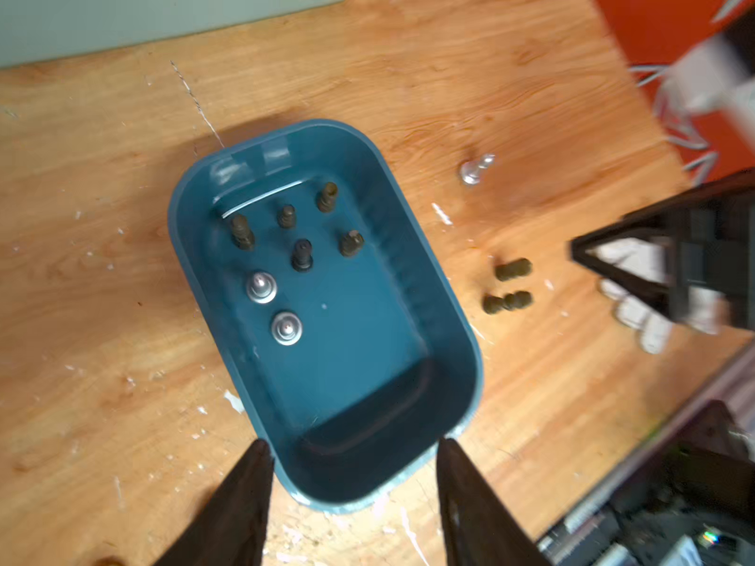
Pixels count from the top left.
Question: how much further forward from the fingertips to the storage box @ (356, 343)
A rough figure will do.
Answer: Roughly 17 centimetres.

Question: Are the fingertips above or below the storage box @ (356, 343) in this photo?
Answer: The fingertips appear below the storage box @ (356, 343) in the photo.

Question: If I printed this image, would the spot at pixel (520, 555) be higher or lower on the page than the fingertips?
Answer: In the image, the spot at pixel (520, 555) appears lower than the fingertips.

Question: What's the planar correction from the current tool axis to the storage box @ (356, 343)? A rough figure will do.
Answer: 1 centimetre to the right and 9 centimetres down.

